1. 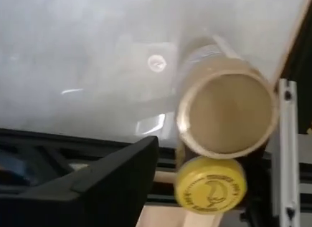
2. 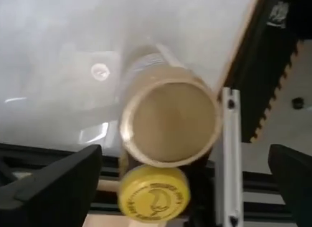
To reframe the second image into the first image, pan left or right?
Left

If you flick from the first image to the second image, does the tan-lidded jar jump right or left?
Left

